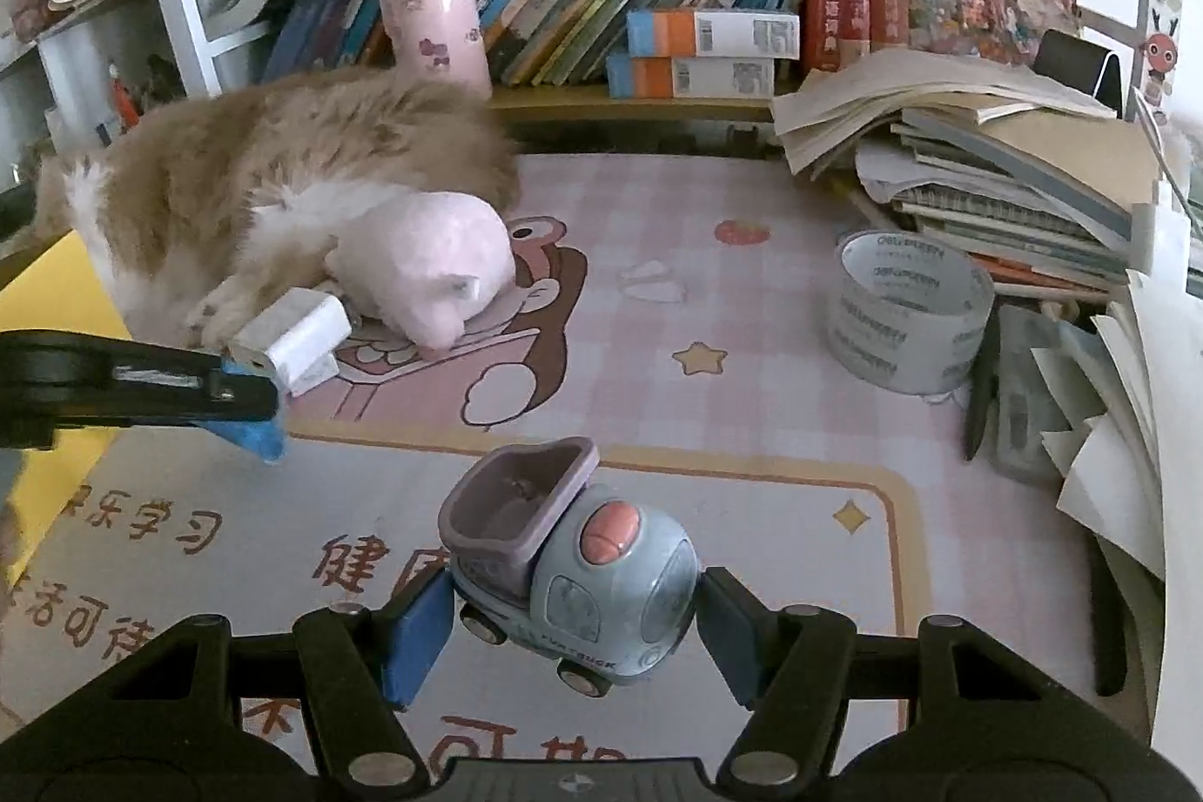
Q: Starting at the pink soft toy and applying the offset to the long-haired cat twice, on which side of the long-haired cat do you land, left or right?
A) left B) right
A: A
Q: Printed on a clear overhead transparency and flipped over, which side of the pink soft toy would the long-haired cat show up on, left or right?
A) left B) right
A: B
Q: Turn the image a quarter turn counterclockwise. Which of the white charger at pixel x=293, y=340 or the long-haired cat would then be further left?
A) the long-haired cat B) the white charger
A: A
